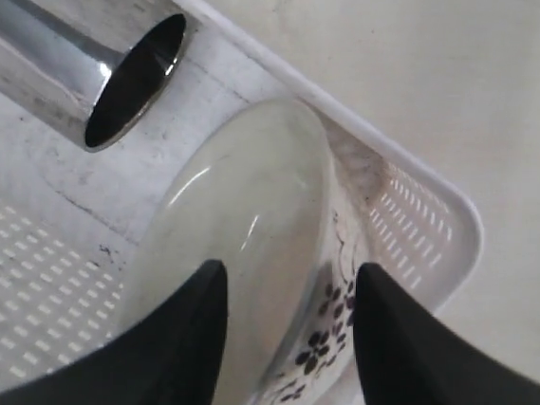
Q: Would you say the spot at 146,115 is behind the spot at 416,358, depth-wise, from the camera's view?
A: yep
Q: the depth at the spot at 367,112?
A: ~20.6 cm
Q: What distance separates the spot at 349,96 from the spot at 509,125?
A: ~7.0 cm
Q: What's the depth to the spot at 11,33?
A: ~15.3 cm
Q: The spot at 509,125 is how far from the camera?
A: ~20.1 cm
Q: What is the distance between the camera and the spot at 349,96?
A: ~20.5 cm
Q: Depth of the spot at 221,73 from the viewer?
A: ~20.7 cm
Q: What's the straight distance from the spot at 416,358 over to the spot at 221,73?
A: ~16.2 cm
